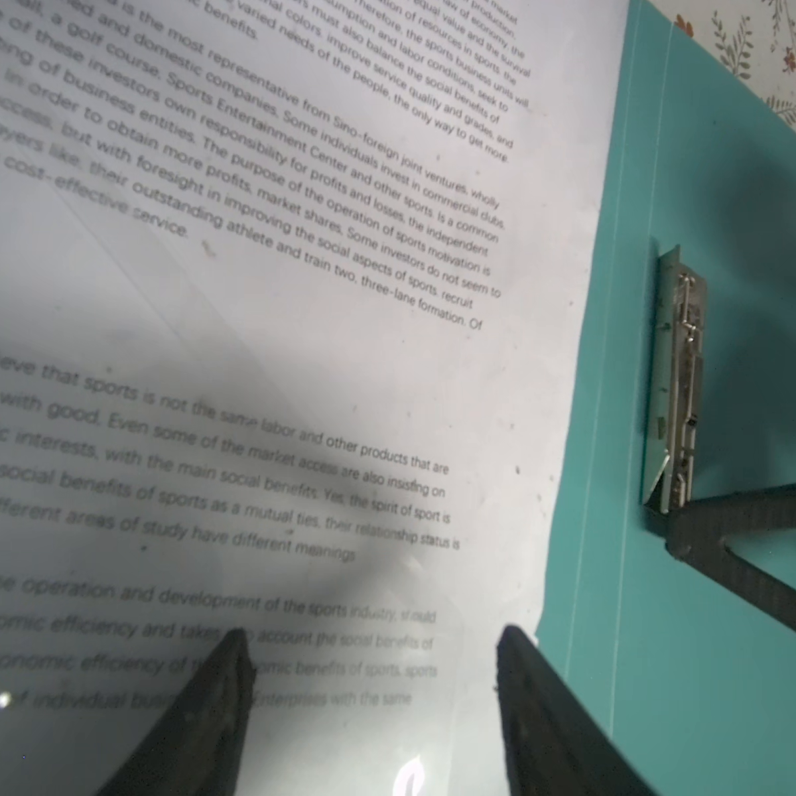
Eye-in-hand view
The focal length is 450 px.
[request] A gripper heading camera-right to come level with the metal clip halts here. Which error is this, stopped short or overshot?
[reply] Stopped short
[request] To set a cup down as far from the teal folder as possible, which side of the image should it go on, left or right?
[reply] Left
